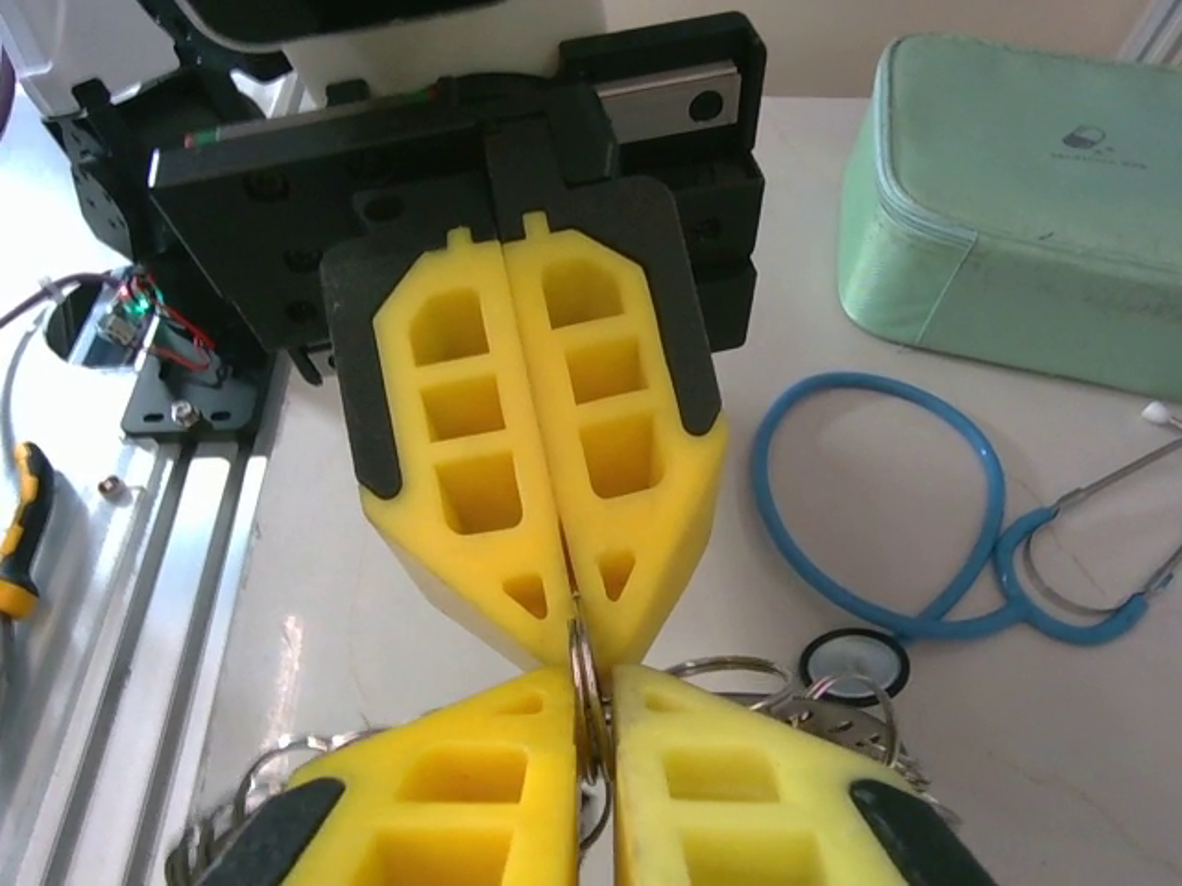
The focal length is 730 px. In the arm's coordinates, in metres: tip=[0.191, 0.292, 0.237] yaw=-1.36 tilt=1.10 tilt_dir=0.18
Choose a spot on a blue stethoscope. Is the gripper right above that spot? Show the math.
Blue stethoscope: at (994, 545)
Where the gripper would land: (554, 881)
Offset right in the image ~ 0.220 m
Offset up in the image ~ 0.149 m
Image right, in the arm's axes = (cos(yaw), sin(yaw)) = (cos(-1.36), sin(-1.36)) = (0.209, -0.978)
Image up, in the arm's axes = (-sin(yaw), cos(yaw)) = (0.978, 0.209)
Move = offset right * image right + offset up * image up = 0.220 * (0.209, -0.978) + 0.149 * (0.978, 0.209) = (0.192, -0.184) m
Target = tip + move = (0.191, 0.292) + (0.192, -0.184) = (0.383, 0.108) m
Length of the move = sqrt(0.192**2 + (-0.184)**2) = 0.266 m
Lined up (within 0.02 m)? 0.266 >= 0.02, so no
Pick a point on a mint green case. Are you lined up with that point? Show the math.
Mint green case: at (1011, 194)
Where the gripper would land: (554, 881)
Offset right in the image ~ 0.242 m
Offset up in the image ~ 0.324 m
Image right, in the arm's axes = (cos(yaw), sin(yaw)) = (cos(-1.36), sin(-1.36)) = (0.209, -0.978)
Image up, in the arm's axes = (-sin(yaw), cos(yaw)) = (0.978, 0.209)
Move = offset right * image right + offset up * image up = 0.242 * (0.209, -0.978) + 0.324 * (0.978, 0.209) = (0.367, -0.169) m
Target = tip + move = (0.191, 0.292) + (0.367, -0.169) = (0.558, 0.123) m
Length of the move = sqrt(0.367**2 + (-0.169)**2) = 0.404 m
Lined up (within 0.02 m)? 0.404 >= 0.02, so no
